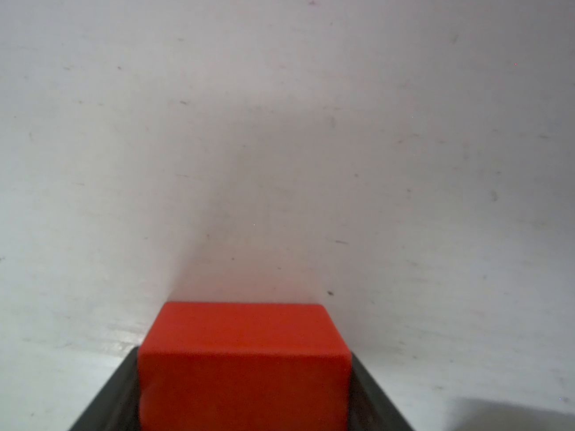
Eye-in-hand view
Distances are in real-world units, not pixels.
From the spot at pixel (297, 65) to the spot at pixel (52, 88) it is 0.084 m.
The distance from the camera to the spot at pixel (335, 119) is 0.107 m.
The 3D distance between the spot at pixel (440, 283) and the spot at pixel (401, 151) comes to 0.049 m.
From the lens, the spot at pixel (297, 65) is about 0.101 m away.
Of the pair the spot at pixel (52, 88) and the spot at pixel (440, 283), the one farther out is the spot at pixel (440, 283).
In the real scene, the spot at pixel (482, 0) and the spot at pixel (335, 119) are separated by 0.062 m, point to point.
The distance between the lens and the spot at pixel (401, 151) is 0.113 m.
